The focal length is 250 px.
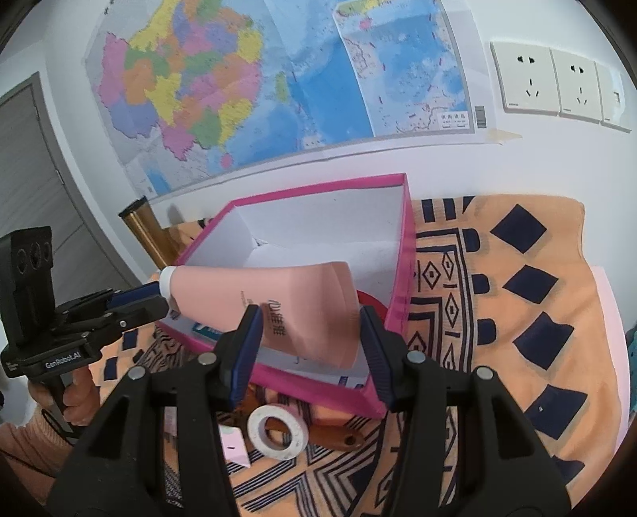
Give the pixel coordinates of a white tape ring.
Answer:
(276,432)

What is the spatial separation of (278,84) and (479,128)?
269mm

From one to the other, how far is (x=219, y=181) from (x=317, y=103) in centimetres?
26.8

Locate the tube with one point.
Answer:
[278, 302]

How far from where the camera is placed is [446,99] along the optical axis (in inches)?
8.29

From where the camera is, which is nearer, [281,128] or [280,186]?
[281,128]

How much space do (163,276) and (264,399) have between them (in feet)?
0.541

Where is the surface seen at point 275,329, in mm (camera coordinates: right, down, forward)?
(-17, 42, 125)

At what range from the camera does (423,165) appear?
28.1 centimetres

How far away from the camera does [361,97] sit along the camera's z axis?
256 mm

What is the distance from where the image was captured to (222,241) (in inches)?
15.23

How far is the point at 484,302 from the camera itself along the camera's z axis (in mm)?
216

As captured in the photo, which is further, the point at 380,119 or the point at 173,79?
the point at 173,79

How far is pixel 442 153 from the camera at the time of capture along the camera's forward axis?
258 millimetres

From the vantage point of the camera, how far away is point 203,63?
0.292 metres

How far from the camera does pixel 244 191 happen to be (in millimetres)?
456

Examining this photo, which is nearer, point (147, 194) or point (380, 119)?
point (380, 119)

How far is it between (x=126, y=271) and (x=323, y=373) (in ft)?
5.009

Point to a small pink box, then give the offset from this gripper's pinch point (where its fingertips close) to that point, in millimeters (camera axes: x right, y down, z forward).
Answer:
[235, 446], offset (-70, 149, 39)

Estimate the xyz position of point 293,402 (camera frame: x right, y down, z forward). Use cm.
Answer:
(-1.5, 15.6, 21.6)

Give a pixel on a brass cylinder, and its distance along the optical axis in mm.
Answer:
[145,235], 496 mm
